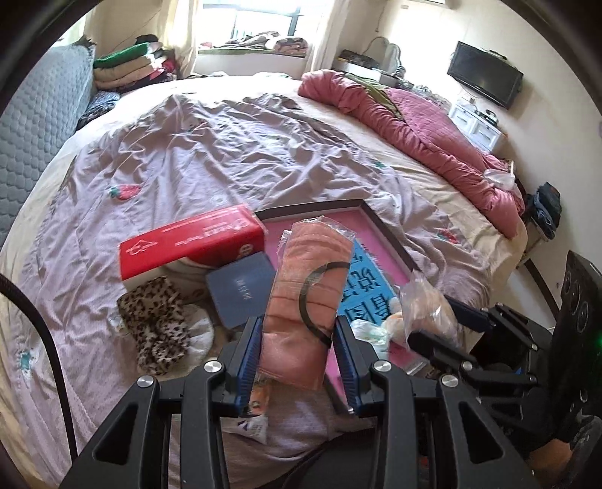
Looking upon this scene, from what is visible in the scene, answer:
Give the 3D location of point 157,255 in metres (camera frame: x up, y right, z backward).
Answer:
(0.009, -0.153, -0.216)

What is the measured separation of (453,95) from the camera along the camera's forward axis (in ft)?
4.978

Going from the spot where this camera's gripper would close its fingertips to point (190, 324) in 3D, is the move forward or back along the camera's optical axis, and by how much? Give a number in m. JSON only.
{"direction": "forward", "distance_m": 0.086}

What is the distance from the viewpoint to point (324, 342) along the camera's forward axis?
0.111m

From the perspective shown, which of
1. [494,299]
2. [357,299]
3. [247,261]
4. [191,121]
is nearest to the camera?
[247,261]

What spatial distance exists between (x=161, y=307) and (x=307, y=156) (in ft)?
1.552

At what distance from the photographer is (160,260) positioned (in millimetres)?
213

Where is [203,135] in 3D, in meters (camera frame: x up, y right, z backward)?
(0.336, -0.251, -0.505)

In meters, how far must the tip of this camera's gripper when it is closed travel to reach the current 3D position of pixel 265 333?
0.022

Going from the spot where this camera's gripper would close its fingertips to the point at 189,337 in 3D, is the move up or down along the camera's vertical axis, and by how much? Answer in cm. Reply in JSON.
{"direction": "down", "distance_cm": 3.8}

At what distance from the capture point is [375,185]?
541 millimetres

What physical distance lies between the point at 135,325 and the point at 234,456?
174mm

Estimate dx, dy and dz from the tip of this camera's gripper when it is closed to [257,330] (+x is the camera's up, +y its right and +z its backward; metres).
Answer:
(0.002, -0.020, 0.022)

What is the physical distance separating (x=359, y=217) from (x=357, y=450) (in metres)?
0.388

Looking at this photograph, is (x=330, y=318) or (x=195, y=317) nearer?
(x=330, y=318)

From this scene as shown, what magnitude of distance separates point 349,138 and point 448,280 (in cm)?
57.6

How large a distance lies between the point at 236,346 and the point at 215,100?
0.976 m

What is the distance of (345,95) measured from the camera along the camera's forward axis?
33.87 inches

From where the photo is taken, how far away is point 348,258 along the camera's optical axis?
0.130 m

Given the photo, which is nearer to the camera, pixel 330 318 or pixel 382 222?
pixel 330 318

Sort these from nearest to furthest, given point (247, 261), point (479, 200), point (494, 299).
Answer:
point (247, 261), point (494, 299), point (479, 200)

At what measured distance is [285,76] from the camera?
158.4cm

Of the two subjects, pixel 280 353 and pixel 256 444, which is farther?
pixel 256 444

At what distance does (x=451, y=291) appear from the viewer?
14.87 inches

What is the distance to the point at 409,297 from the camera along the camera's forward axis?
0.520 ft

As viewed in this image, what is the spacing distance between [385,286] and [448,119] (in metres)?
1.123

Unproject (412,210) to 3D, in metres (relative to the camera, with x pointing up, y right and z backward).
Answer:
(0.122, 0.262, -0.478)
